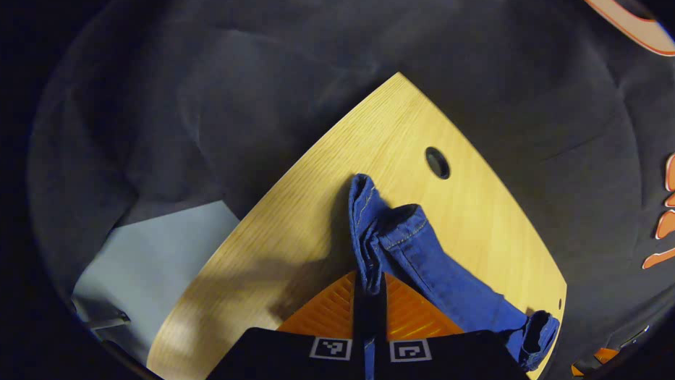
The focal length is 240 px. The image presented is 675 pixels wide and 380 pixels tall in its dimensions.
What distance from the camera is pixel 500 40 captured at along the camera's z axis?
0.676 ft

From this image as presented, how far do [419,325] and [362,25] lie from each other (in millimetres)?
431

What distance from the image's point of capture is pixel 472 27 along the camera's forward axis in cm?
21.3

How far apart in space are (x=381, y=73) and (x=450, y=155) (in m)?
0.212

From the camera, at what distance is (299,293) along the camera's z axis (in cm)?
15.2

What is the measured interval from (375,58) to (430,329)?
0.429 m

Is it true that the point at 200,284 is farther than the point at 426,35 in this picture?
No

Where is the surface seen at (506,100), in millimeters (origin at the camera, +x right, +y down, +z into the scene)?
(280, -170, 285)

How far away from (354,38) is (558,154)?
44.1 centimetres

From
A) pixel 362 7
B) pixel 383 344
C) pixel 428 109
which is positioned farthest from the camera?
pixel 428 109

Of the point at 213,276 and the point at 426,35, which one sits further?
the point at 426,35

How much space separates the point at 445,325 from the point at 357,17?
43.7 cm

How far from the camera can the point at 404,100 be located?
332 millimetres

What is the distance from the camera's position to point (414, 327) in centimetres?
7.9

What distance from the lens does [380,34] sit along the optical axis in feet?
0.970

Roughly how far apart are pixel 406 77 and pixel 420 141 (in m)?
0.159

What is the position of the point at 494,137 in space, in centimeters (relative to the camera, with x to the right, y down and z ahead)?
(29.8, -11.2, 35.8)

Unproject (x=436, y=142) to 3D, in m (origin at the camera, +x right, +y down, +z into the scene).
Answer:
(0.155, -0.085, 0.333)

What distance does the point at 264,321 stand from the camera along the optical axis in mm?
132

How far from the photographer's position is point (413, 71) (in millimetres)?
340

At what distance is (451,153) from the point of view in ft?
1.127

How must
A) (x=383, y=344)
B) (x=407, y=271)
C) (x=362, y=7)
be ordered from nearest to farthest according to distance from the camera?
(x=383, y=344), (x=407, y=271), (x=362, y=7)

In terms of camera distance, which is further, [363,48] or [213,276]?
[363,48]
